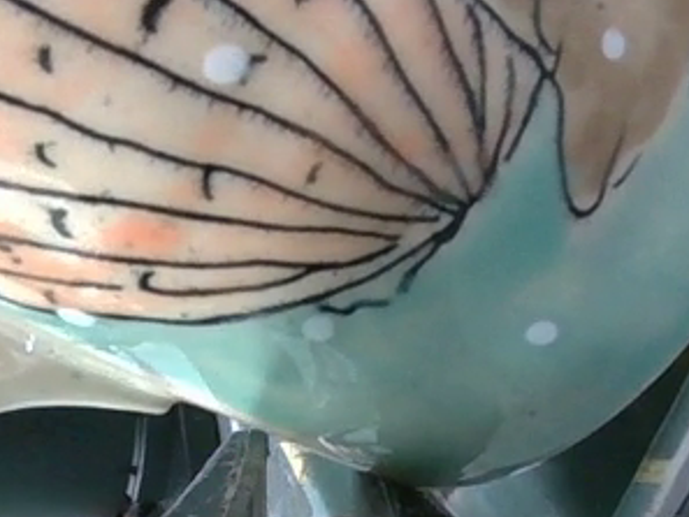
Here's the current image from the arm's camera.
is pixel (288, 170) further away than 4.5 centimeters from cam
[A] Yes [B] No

[A] Yes

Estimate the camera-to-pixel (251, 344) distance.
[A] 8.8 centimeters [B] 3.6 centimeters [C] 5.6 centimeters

[A] 8.8 centimeters

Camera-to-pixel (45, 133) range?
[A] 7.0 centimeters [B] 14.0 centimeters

[A] 7.0 centimeters

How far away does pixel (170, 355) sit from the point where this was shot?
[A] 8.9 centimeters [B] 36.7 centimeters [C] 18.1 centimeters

[A] 8.9 centimeters

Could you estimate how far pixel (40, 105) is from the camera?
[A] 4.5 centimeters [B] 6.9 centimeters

[B] 6.9 centimeters

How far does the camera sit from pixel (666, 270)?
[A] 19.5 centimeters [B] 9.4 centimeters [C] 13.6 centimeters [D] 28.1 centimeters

[B] 9.4 centimeters

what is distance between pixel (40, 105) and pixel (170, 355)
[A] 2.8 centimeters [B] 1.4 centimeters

[A] 2.8 centimeters

